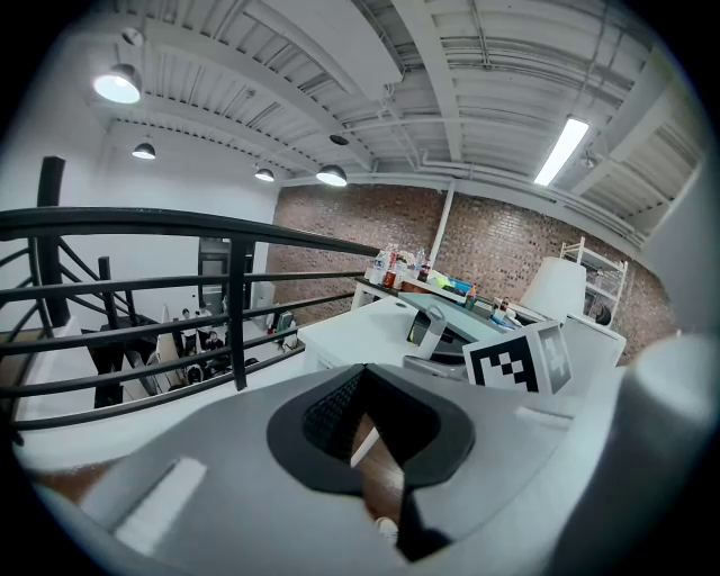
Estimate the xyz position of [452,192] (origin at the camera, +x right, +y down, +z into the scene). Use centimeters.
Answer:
(160.6, -157.2, 252.2)

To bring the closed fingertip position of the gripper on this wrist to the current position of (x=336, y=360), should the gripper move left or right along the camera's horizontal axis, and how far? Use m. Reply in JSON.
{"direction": "left", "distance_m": 0.056}

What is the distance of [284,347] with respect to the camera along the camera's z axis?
3.855 m

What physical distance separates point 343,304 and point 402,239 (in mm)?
1919

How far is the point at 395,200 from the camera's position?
3.277 m

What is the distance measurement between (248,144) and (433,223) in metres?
4.977

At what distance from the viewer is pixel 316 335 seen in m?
0.384

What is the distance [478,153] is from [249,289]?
6809 millimetres

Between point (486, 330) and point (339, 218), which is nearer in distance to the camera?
point (486, 330)

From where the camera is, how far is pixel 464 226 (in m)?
2.598

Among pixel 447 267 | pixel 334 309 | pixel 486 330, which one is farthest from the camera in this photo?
pixel 334 309

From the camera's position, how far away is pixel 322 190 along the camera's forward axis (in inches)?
168.27

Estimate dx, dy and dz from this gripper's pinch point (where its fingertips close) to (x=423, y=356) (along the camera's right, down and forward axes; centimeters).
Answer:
(8.8, 5.7, 12.7)

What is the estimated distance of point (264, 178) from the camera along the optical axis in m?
3.507

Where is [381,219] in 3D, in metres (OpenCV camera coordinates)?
(0.464, -1.356, 3.464)

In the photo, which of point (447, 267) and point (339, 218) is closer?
point (447, 267)

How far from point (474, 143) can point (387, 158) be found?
1.871 metres

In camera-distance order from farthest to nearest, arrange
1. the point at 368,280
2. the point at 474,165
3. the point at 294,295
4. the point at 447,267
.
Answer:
the point at 294,295
the point at 447,267
the point at 474,165
the point at 368,280

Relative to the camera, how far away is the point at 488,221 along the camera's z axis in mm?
2359

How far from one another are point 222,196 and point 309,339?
18.497 feet

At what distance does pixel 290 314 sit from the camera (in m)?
4.531

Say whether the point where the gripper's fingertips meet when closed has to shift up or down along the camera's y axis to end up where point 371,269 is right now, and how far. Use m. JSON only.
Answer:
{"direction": "up", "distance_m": 0.150}

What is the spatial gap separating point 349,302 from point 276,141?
4.184 metres

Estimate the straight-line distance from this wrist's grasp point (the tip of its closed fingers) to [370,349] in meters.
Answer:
0.291

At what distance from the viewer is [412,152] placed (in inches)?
103.60

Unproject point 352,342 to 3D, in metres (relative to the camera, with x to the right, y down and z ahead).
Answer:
(-0.018, 0.142, 0.394)
